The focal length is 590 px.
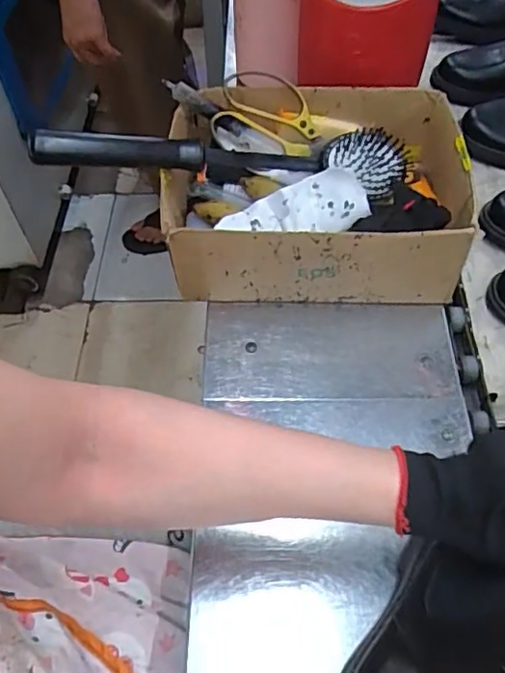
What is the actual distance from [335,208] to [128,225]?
115.1 cm

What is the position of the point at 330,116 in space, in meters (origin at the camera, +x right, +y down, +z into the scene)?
(0.081, -0.231, 0.607)

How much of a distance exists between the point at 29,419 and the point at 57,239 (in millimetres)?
1418

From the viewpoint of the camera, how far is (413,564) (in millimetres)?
398

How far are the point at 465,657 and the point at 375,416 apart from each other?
213 mm

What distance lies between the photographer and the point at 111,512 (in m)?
0.334

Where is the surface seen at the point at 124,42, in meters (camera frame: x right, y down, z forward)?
(-0.283, -0.650, 1.273)

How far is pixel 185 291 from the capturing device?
1.865ft

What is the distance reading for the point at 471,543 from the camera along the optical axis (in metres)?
0.322

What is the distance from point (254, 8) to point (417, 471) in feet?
1.906

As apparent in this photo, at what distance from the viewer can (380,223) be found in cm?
49.7

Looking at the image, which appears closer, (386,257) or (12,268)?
(386,257)

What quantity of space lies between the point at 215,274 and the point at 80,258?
113.0 cm

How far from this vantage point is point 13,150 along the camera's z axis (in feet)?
4.622

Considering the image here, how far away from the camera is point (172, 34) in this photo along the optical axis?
3.772ft

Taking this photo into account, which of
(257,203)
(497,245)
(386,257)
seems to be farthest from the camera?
(497,245)

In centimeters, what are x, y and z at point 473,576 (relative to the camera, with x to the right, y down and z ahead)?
(12.5, 13.5, 34.2)

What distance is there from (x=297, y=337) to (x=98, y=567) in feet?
0.848

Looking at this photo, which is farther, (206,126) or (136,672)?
(206,126)

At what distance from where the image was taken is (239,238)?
498 millimetres

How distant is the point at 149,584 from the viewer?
0.466 meters

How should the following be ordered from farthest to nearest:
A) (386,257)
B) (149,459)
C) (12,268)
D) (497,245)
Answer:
(12,268) → (497,245) → (386,257) → (149,459)
